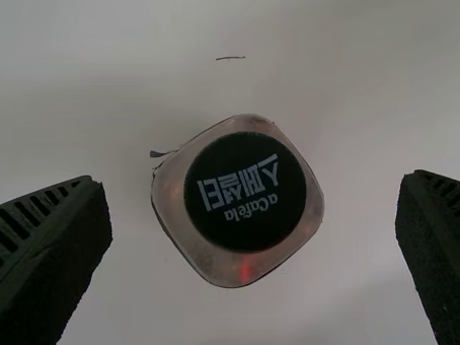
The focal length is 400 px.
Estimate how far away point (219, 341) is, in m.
0.265
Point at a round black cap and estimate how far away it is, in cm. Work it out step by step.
Pixel: (245, 181)
Edges: (203, 235), (288, 149)
Span in the image = sqrt((288 - 203)^2 + (235 - 149)^2) = 121 px
Physical span ≈ 3.6 cm
Depth = focal length * physical span / span in the image = 400 * 3.6 / 121 = 11.9 cm
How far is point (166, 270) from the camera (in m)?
0.267
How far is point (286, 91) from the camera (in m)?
0.296
